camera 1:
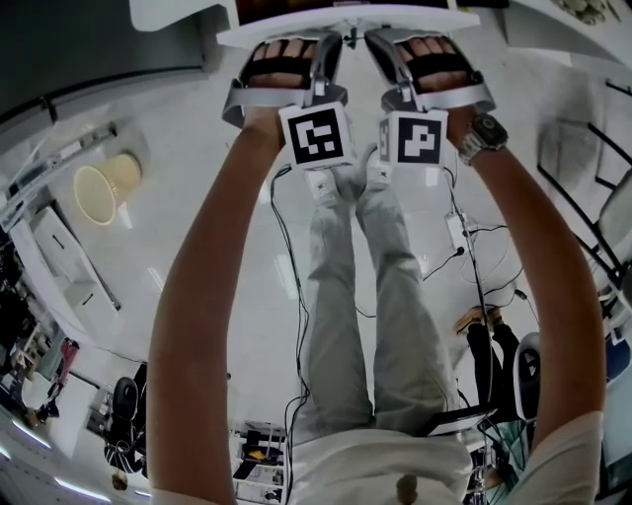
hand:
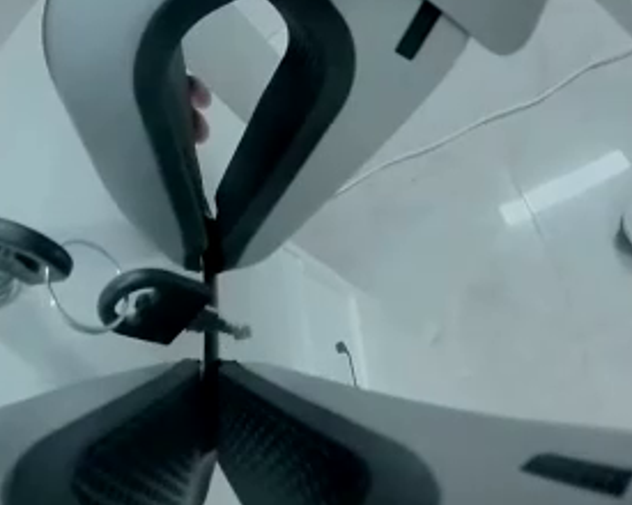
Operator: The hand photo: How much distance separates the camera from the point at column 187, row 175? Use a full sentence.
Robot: The camera sees the point at column 187, row 175 at a depth of 0.105 meters.
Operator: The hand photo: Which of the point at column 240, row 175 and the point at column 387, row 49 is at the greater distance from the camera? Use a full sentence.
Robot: Given the point at column 240, row 175 and the point at column 387, row 49, the farther one from the lens is the point at column 240, row 175.
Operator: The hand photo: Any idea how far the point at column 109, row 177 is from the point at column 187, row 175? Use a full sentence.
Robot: The point at column 109, row 177 and the point at column 187, row 175 sit about 0.026 meters from each other.
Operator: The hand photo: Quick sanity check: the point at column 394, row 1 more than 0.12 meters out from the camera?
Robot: no
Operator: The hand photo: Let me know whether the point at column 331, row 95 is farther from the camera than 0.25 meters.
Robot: no
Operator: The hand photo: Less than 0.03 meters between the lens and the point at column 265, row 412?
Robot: no
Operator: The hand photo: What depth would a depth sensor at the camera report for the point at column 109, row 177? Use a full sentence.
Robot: Seen from the camera, the point at column 109, row 177 lies at a depth of 0.095 meters.
